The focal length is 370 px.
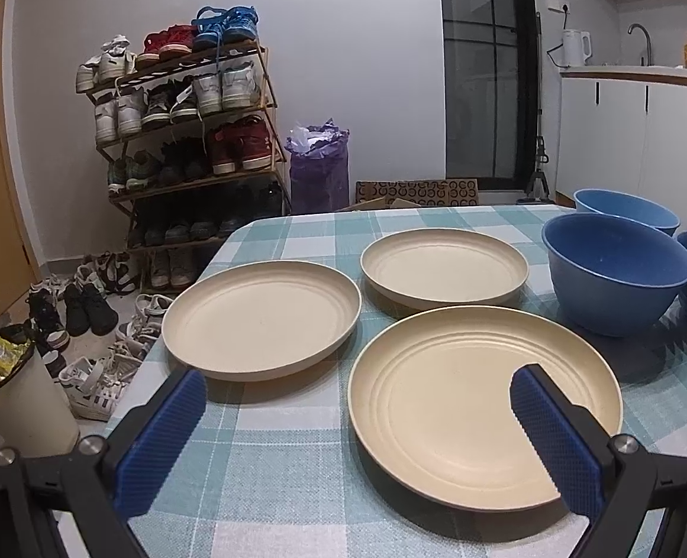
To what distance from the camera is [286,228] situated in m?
0.616

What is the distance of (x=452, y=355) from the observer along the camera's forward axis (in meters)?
0.286

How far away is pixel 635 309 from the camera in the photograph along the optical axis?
22.4 cm

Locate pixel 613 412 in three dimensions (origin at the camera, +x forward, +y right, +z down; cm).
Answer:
(18.4, 18.0, 9.4)

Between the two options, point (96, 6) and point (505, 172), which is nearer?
point (96, 6)

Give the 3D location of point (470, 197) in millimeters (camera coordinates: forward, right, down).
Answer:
(1377, 512, -326)

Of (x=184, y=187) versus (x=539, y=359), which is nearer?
(x=539, y=359)

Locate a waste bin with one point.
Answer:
(22, 389)

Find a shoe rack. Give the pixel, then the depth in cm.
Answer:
(184, 135), 120.0 cm

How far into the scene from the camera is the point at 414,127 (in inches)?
51.17

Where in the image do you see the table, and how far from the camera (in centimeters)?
(297,542), 16.5 centimeters

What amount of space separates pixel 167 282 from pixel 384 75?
1168 mm

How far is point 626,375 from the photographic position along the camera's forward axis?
9.37 inches

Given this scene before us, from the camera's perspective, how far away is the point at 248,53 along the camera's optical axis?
1042 millimetres

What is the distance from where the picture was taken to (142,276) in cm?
137.6

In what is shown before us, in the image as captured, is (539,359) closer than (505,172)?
Yes

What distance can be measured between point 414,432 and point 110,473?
20.1 centimetres

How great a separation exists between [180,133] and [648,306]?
142.4 cm

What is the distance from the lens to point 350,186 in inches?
55.21

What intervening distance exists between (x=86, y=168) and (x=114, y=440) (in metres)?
1.836
